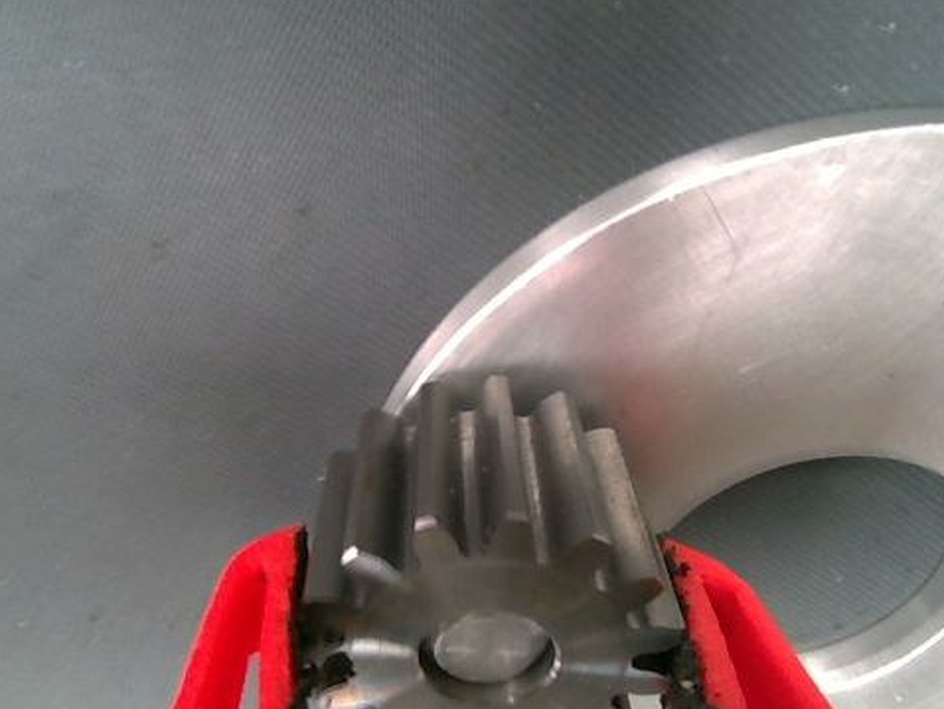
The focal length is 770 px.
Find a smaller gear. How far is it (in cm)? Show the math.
Position in the image: (486, 585)
Opposite edges: (310, 570), (663, 559)
Apparent span = sqrt((663 - 310)**2 + (570 - 559)**2) = 353 px
True span ~ 3.7 cm
Depth = focal length * true span / apparent span = 770 * 3.7 / 353 = 8.1 cm
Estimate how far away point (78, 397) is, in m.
0.110
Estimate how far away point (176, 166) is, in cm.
9.3
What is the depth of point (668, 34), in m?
0.084
